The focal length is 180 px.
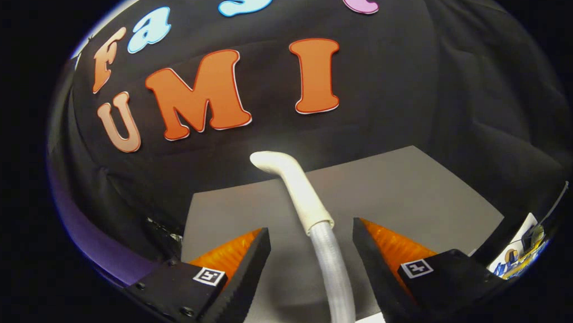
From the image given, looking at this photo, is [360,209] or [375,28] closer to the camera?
[360,209]

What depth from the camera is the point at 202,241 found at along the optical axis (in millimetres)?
237

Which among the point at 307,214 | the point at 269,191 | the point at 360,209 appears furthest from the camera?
the point at 269,191

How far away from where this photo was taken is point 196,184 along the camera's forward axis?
790 mm

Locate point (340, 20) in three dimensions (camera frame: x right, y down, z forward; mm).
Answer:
(177, -603, 461)

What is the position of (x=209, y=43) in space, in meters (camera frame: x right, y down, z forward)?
(-0.284, -0.452, 0.456)

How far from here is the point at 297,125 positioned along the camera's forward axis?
2.282 ft

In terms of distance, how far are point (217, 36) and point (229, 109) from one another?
318 mm

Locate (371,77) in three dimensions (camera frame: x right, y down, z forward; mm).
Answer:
(333, -390, 603)

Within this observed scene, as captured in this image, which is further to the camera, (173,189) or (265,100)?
(173,189)

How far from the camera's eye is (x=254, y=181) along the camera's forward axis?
2.684 feet

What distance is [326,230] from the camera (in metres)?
0.177

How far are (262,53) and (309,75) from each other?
0.193 meters

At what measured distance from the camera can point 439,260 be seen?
5.7cm

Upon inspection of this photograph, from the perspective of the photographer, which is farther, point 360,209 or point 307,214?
point 360,209

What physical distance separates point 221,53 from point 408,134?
944mm

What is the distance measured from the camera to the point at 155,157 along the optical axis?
2.215 ft

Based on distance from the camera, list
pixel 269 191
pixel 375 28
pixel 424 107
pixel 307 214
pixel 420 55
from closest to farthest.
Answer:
pixel 307 214 < pixel 269 191 < pixel 375 28 < pixel 420 55 < pixel 424 107

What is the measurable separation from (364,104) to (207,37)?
686 mm

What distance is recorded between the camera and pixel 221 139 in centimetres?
68.4

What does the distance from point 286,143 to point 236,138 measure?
202 mm

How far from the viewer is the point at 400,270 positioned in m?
0.065

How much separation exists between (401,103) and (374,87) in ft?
0.592
